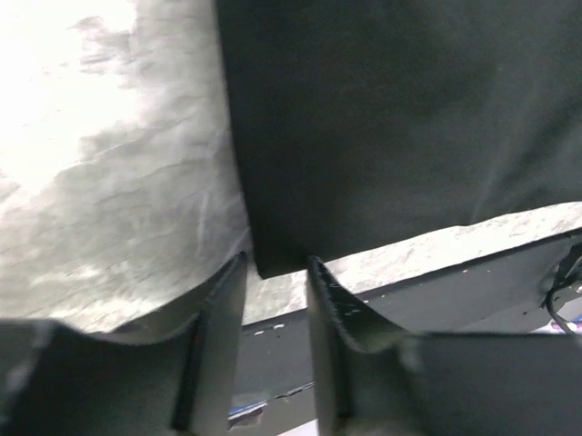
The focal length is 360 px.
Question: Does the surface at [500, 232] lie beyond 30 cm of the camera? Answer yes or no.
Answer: no

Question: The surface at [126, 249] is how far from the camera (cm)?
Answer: 12.7 cm

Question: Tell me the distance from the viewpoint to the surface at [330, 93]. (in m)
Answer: 0.122 m

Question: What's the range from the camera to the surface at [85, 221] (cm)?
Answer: 11.5 cm

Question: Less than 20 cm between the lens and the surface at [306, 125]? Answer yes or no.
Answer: yes

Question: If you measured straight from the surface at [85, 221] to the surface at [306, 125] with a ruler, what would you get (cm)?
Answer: 8.1 cm

